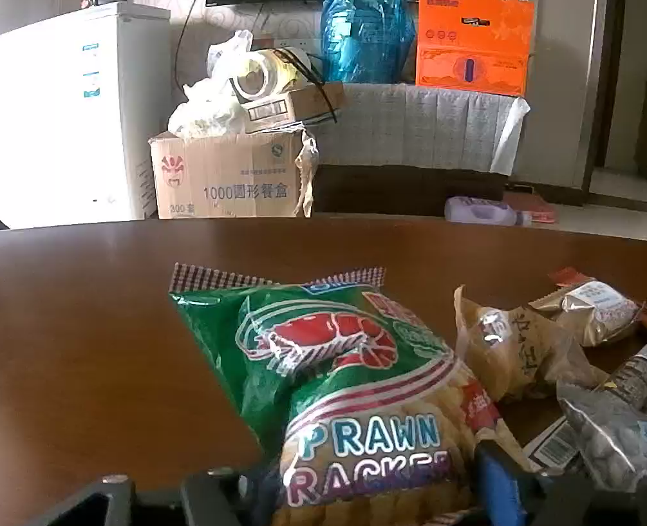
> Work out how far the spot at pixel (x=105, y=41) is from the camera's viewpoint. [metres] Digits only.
1.482
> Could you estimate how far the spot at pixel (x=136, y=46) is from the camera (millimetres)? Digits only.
1651
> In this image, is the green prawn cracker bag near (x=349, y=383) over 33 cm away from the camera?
No
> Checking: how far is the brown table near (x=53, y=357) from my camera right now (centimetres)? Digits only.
27.1
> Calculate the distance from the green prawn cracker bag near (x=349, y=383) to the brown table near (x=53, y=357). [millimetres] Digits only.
231
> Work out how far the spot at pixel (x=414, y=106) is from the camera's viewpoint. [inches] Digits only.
68.7
